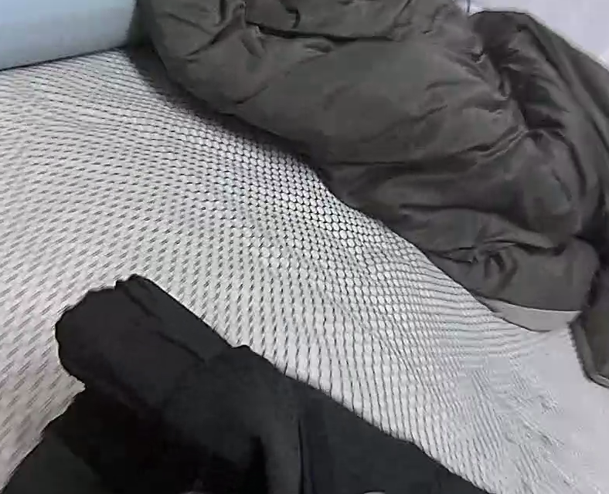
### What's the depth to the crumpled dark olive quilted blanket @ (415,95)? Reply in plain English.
The camera is separated from the crumpled dark olive quilted blanket @ (415,95) by 0.501 m.

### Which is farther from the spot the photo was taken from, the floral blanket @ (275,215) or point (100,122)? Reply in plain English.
The camera can't see the floral blanket from here.

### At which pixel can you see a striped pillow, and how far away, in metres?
The camera can't see the striped pillow from here.

